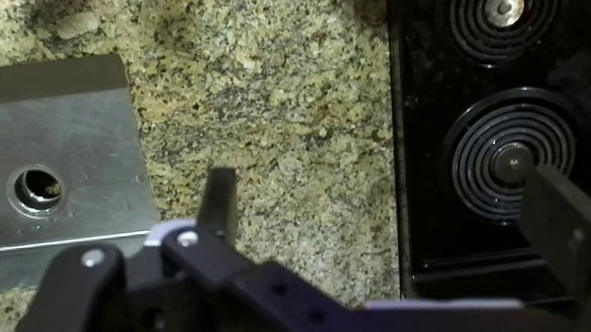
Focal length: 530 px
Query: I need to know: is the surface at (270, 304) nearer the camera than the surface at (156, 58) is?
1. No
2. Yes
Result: 2
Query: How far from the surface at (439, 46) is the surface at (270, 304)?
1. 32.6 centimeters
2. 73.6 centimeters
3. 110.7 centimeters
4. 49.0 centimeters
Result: 2
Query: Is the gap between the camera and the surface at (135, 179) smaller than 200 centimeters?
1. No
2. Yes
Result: 2
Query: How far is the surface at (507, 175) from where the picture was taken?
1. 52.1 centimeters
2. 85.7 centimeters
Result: 2
